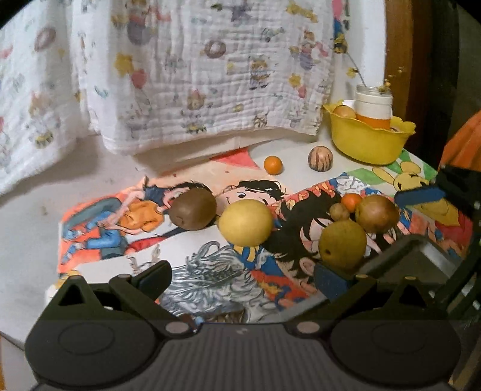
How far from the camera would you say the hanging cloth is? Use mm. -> 288 mm
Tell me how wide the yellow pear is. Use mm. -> 63 mm
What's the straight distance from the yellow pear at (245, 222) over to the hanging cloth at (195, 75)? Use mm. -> 233 mm
